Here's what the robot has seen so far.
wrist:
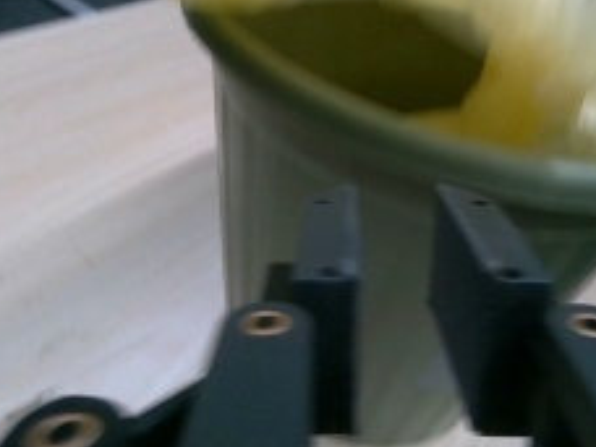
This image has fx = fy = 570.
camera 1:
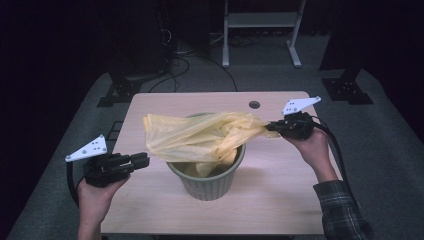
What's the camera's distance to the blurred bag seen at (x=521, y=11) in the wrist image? It's 17.9 cm away.
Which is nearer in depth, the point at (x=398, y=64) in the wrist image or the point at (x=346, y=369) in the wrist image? It's the point at (x=346, y=369) in the wrist image.
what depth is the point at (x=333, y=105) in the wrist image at About 14.9 cm.
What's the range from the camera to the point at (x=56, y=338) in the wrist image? 31.3 cm or so.
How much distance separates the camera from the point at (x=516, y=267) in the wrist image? Its depth is about 7.4 cm.
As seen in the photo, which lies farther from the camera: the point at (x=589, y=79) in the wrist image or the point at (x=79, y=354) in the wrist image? It would be the point at (x=79, y=354) in the wrist image.
